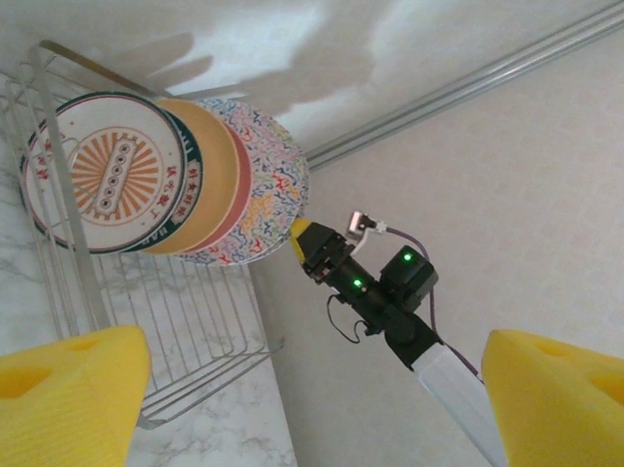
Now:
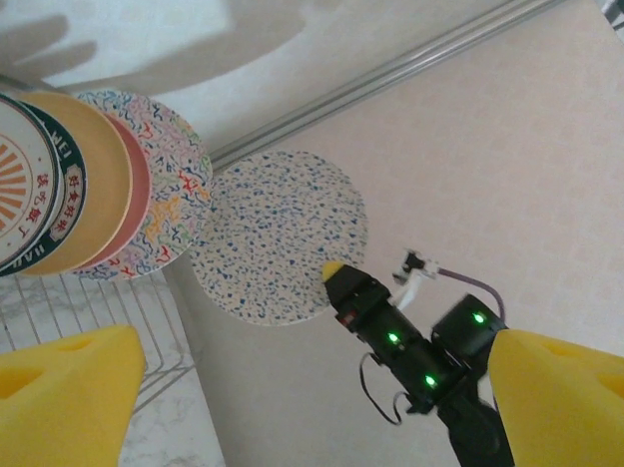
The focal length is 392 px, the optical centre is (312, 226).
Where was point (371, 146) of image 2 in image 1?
[451, 154]
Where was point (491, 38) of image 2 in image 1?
[584, 46]
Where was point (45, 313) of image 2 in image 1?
[155, 291]
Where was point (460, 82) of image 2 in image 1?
[548, 91]
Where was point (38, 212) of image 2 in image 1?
[167, 197]
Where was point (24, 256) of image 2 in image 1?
[151, 236]
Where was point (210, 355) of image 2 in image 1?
[284, 348]
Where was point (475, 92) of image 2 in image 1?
[564, 101]
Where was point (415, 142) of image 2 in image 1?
[497, 151]
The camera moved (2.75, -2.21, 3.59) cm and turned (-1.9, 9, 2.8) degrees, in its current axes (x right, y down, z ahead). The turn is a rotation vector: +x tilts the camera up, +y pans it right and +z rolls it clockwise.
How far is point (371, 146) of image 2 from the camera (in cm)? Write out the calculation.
Match in image 1: (451, 154)
Lens distortion: small
Without the rotation = (451, 154) rotated by (1.9, -9, -2.8) degrees = (382, 139)
Shift in x = 382 - 371 = 11 px
Pixels from centre = 382 - 312 = 70 px
Depth = (focal length * move right - pixels from centre * move ahead) / shift = (392 * 2.75 - 70 * 3.59) / 11 = (1078 - 251.3) / 11 = 826.7 / 11 = 75.2 cm
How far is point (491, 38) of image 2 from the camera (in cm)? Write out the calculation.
Match in image 1: (584, 46)
Lens distortion: small
Without the rotation = (584, 46) rotated by (1.9, -9, -2.8) degrees = (496, 36)
Shift in x = 496 - 491 = 5 px, too small to triangulate
Estimated depth ≈ 73.6 cm
